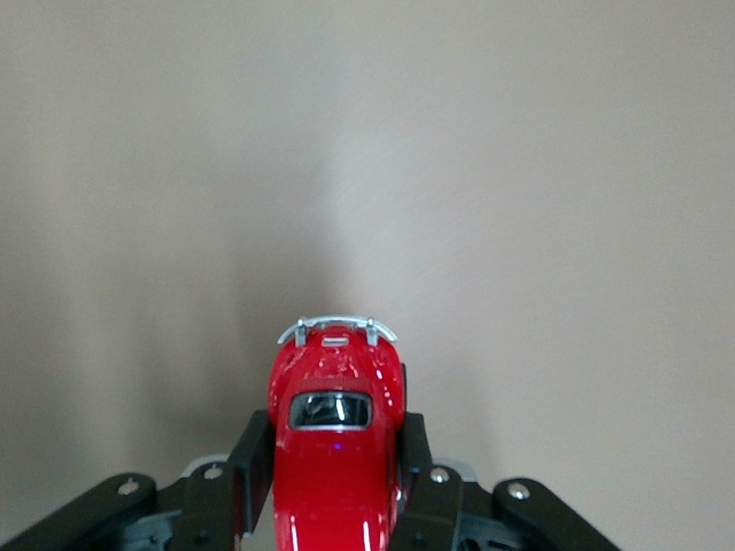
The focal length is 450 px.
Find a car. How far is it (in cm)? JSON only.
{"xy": [333, 442], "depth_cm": 12.5}
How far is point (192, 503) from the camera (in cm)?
10.4
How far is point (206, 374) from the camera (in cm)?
23.3
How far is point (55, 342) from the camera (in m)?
0.225
